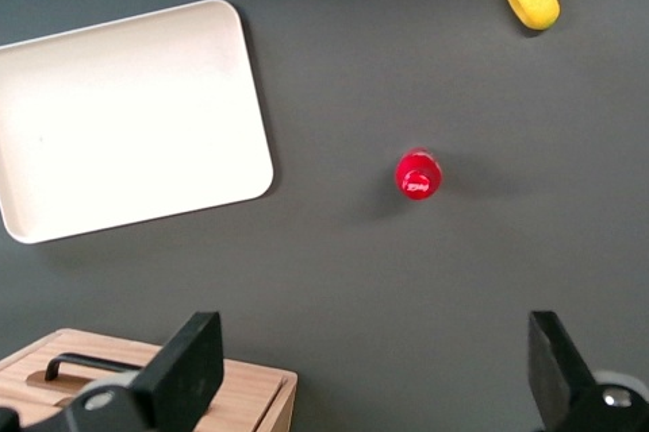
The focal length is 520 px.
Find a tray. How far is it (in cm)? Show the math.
Location: (119, 119)
Opposite edges: (99, 25), (143, 220)
Size in pixels = √((143 − 99)² + (220 − 25)²) = 200 px
Physical size ≈ 26.7 cm
Depth = focal length × physical size ÷ size in pixels = 520 × 26.7 ÷ 200 = 69.4 cm
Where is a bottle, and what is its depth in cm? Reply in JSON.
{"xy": [421, 174], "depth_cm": 52.1}
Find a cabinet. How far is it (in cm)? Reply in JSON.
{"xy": [244, 402], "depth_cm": 61.3}
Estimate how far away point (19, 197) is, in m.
0.699
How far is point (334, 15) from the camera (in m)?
0.684
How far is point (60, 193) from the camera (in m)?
0.699
